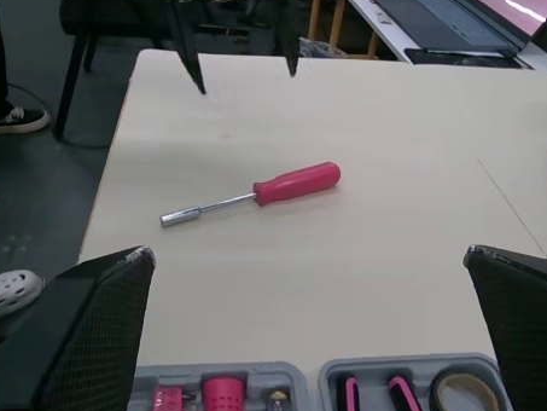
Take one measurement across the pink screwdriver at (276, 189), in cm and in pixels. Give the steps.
Real size ≈ 16.9 cm
Edge pixels: (160, 222), (339, 172)
Size in pixels = √((339 - 160)² + (222 - 172)²) = 186 px
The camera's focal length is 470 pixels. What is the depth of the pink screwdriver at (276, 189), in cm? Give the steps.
Depth = focal length × real size / size in pixels = 470 × 16.9 / 186 = 42.7 cm
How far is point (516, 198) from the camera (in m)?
0.471
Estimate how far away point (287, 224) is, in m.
0.409
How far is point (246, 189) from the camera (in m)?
0.439
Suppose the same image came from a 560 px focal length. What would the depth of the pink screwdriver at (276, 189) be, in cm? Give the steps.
Depth = focal length × real size / size in pixels = 560 × 16.9 / 186 = 50.9 cm
